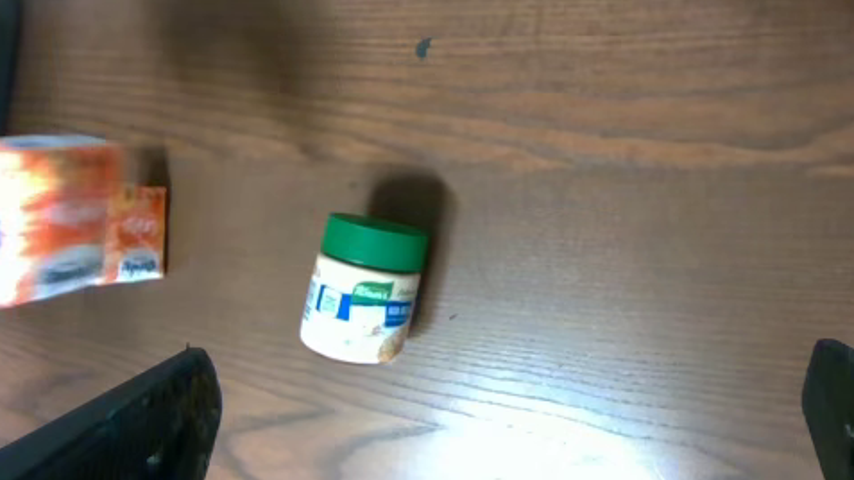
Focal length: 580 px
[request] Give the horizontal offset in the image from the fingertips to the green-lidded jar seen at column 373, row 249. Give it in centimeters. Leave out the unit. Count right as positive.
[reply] -7.8
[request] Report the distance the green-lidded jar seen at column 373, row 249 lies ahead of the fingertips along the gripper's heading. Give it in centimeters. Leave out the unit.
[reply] 22.8
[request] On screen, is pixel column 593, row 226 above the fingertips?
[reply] yes
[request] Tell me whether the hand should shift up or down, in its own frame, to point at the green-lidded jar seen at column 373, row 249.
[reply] down
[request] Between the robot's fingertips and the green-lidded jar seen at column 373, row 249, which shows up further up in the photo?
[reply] the green-lidded jar seen at column 373, row 249
